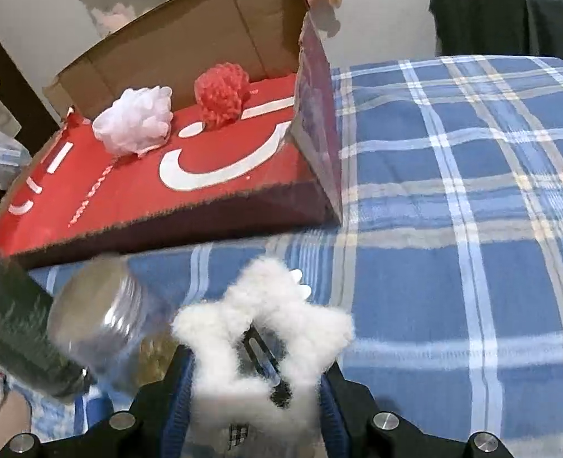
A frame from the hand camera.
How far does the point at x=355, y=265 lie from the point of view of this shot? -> 171 mm
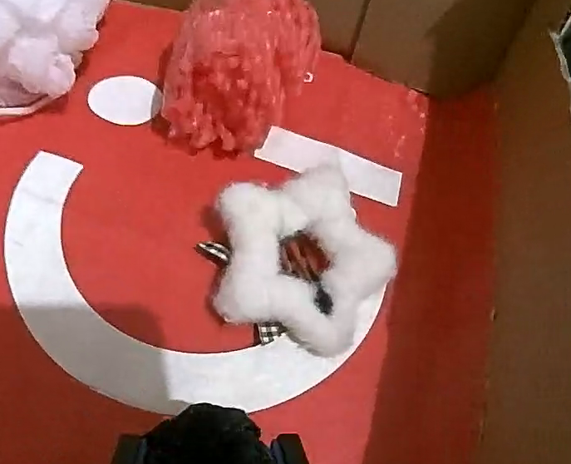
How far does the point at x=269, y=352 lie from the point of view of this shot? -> 156 mm
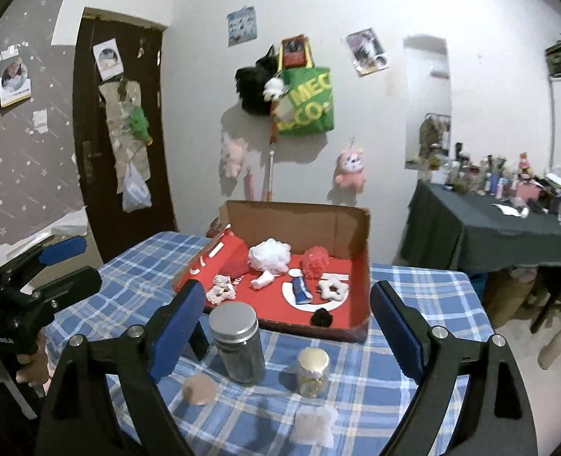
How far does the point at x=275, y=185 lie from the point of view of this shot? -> 1524 mm
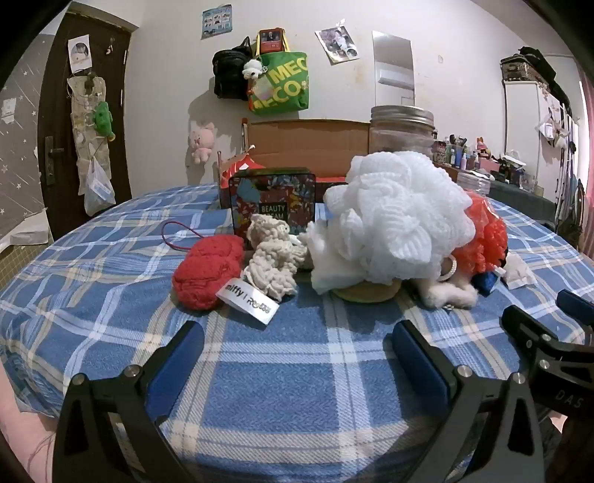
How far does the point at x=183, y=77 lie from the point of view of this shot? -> 993 mm
